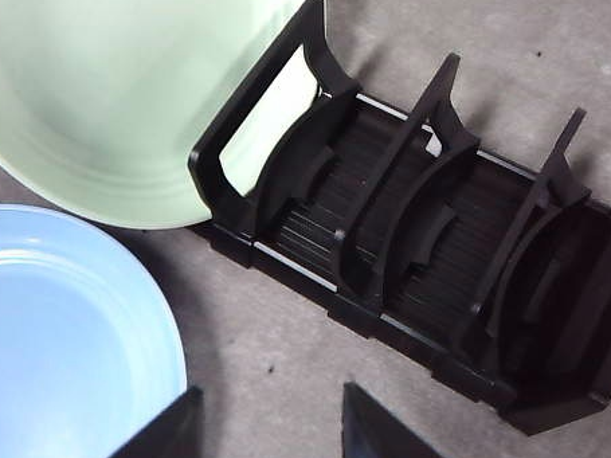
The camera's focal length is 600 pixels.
Estimate how far from the lens the point at (575, 44) is. Answer in a sentence.

I'd estimate 14.6in.

What's the camera's distance to the point at (364, 360)? Tell me briefly.

11.5in or so.

How far from the camera would you say the point at (164, 329) is? Answer in a sentence.

Its depth is about 11.0in.

Check which of the point at (110, 57) and the point at (356, 447) is farther from the camera. Answer in a sentence.

The point at (110, 57) lies farther out.

